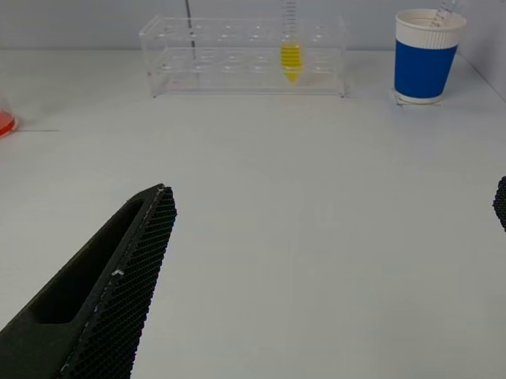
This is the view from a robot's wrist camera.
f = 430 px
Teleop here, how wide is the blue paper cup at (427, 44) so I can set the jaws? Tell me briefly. Roughly 0.063 meters.
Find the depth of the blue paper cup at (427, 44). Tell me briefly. 0.454 meters from the camera.
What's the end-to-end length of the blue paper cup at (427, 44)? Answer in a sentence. That's around 0.109 meters.
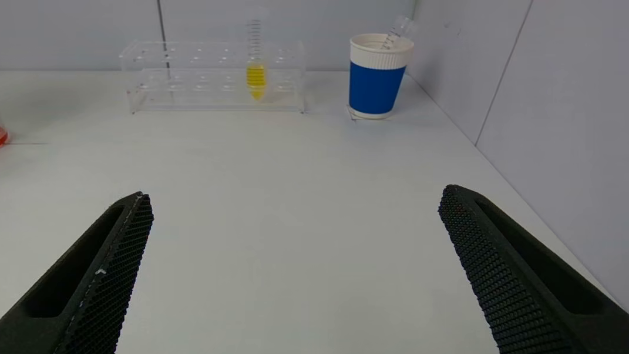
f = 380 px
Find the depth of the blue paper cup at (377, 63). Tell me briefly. 0.454 meters from the camera.
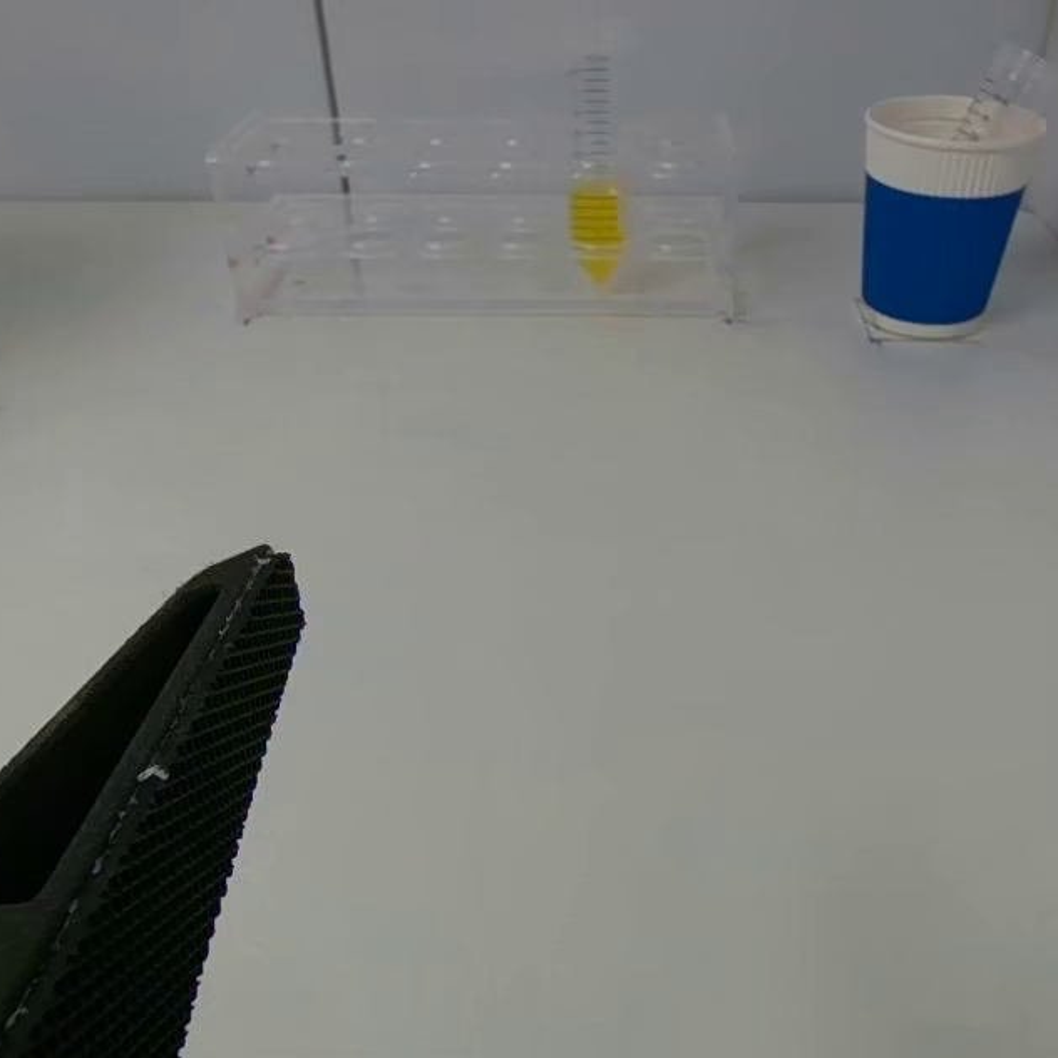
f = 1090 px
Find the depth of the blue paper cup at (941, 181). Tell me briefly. 0.454 meters from the camera.
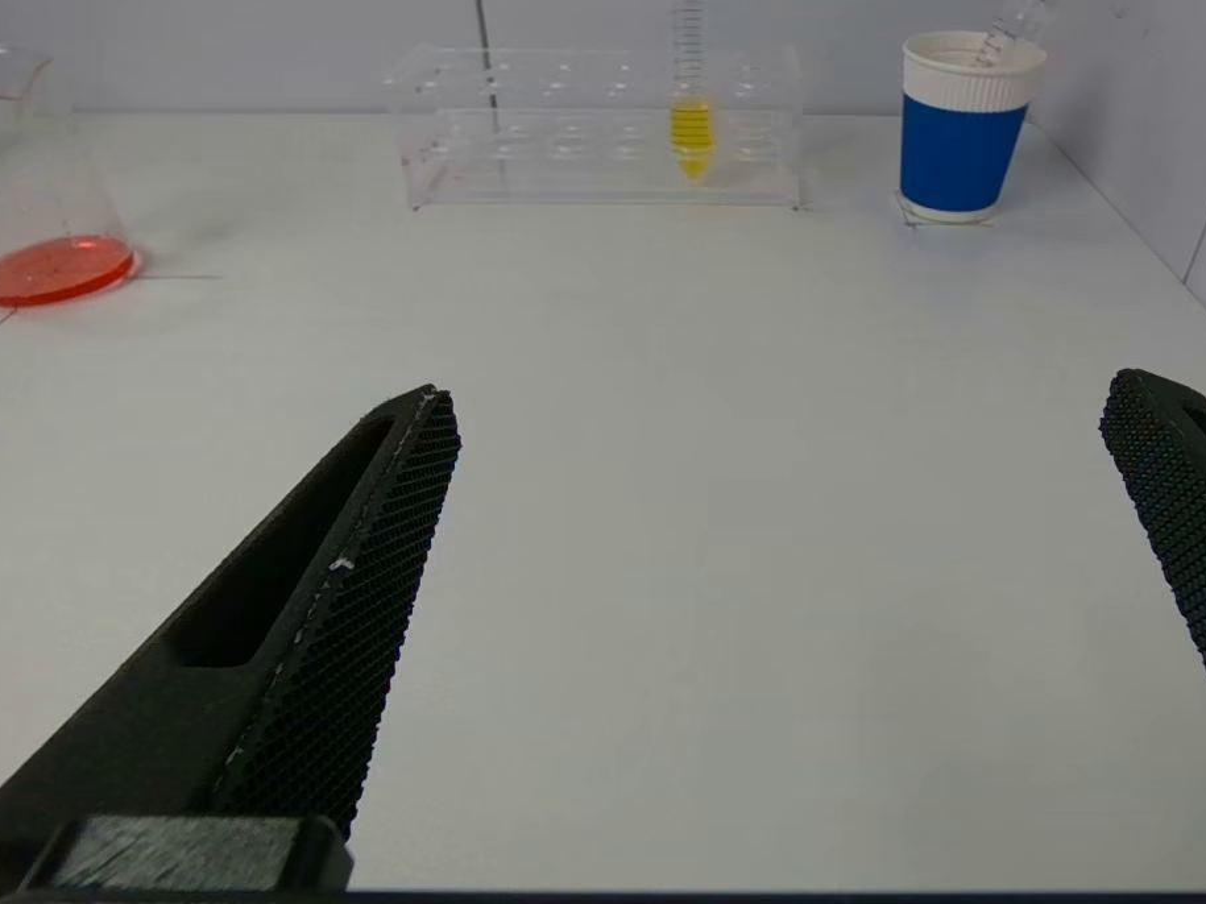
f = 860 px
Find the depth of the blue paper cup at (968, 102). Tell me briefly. 0.454 meters from the camera.
